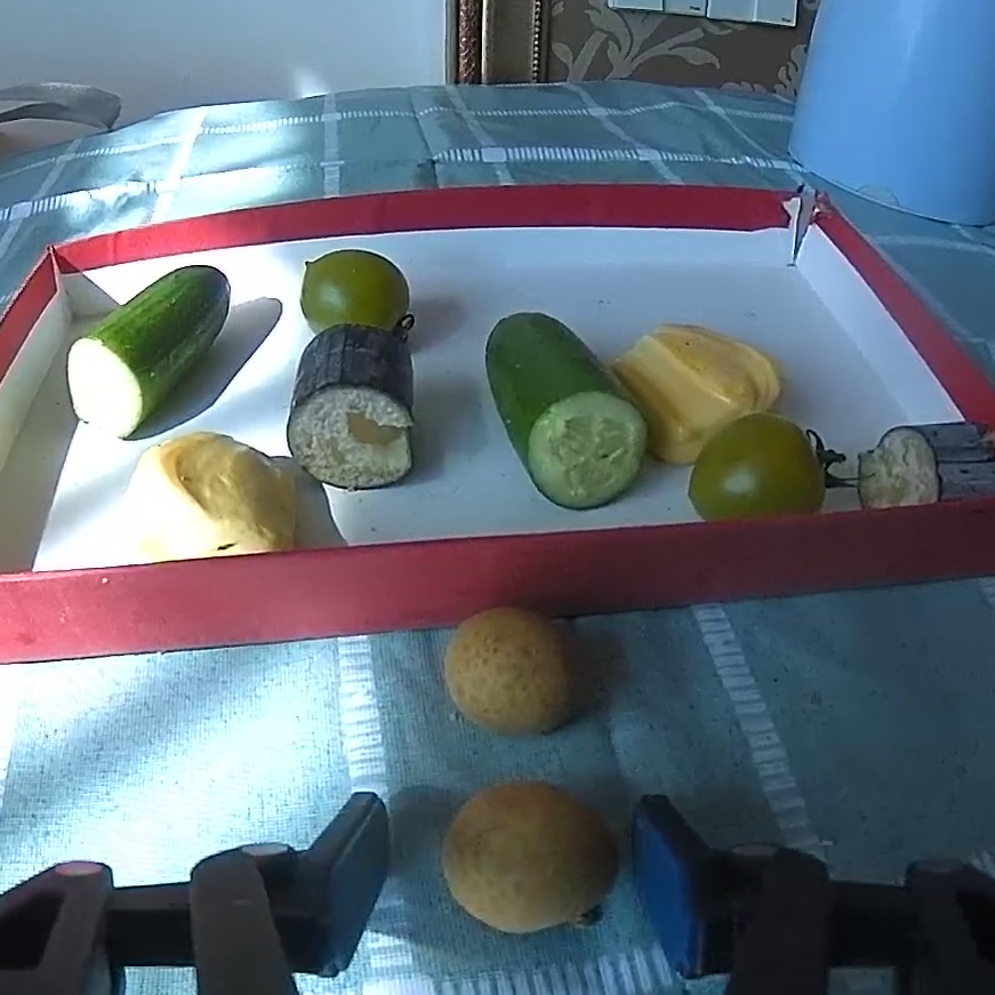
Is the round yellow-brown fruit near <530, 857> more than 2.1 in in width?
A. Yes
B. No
B.
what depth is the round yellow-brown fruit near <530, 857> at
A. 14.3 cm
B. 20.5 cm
A.
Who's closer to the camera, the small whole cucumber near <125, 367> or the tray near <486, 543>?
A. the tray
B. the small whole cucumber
A.
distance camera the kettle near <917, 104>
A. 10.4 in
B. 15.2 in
B.
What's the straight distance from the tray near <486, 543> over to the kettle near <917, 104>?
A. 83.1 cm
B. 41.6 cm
B.
